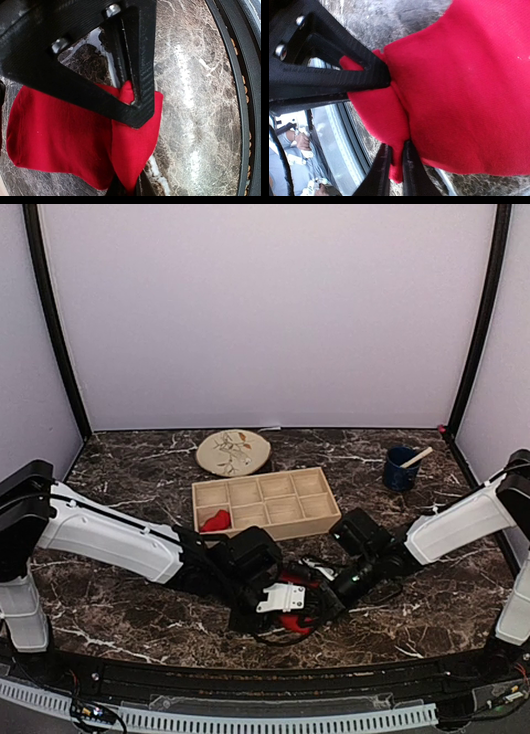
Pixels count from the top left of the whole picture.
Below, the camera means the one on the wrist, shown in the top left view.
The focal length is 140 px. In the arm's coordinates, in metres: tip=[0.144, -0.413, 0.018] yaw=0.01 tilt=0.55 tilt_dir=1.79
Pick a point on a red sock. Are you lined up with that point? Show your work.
Red sock: pixel (61, 134)
Going straight down, the gripper lands at: (131, 167)
Gap right in the picture ≈ -0.058 m
Gap up in the picture ≈ 0.025 m
Picture right, in the arm's axes = (cos(yaw), sin(yaw)) = (cos(0.01), sin(0.01)) = (1.000, 0.010)
Picture up, in the arm's axes = (-sin(yaw), cos(yaw)) = (-0.010, 1.000)
Move = gap right × picture right + gap up × picture up = -0.058 × (1.000, 0.010) + 0.025 × (-0.010, 1.000) = (-0.058, 0.024) m
Target = tip + move = (0.144, -0.413) + (-0.058, 0.024) = (0.086, -0.389) m
Length of the move = √((-0.058)² + 0.024²) = 0.063 m
Lined up (within 0.02 m)? 0.063 ≥ 0.02, so no
